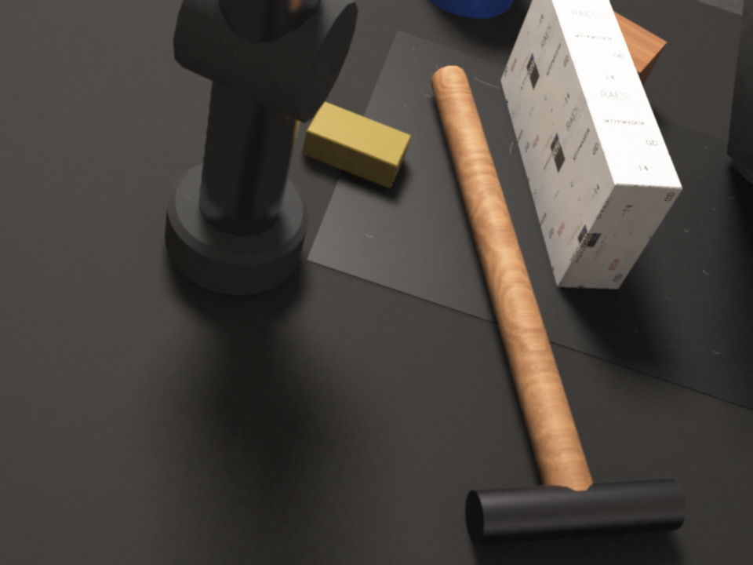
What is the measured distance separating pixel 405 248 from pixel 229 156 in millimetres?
150

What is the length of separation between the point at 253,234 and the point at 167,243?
0.176 ft

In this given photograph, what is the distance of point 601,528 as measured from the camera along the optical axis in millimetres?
520

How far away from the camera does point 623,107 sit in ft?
1.991

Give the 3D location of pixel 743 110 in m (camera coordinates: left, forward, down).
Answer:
(-0.233, 0.658, -0.109)

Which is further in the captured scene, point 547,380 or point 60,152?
point 60,152

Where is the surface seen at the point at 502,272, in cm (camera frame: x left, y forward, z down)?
(-7.3, 60.3, -0.6)

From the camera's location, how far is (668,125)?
757mm

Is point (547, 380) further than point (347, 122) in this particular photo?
No

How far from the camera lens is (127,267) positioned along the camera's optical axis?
57.9 cm

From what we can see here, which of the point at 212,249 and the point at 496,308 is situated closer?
the point at 212,249

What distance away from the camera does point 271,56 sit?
1.500ft

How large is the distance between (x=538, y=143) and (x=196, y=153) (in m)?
0.219

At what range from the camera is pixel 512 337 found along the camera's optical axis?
58.0cm

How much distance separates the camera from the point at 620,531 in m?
0.525

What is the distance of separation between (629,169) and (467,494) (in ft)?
0.659

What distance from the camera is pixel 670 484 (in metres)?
0.536

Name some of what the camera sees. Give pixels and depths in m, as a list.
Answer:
- box [356,144]: 0.646 m
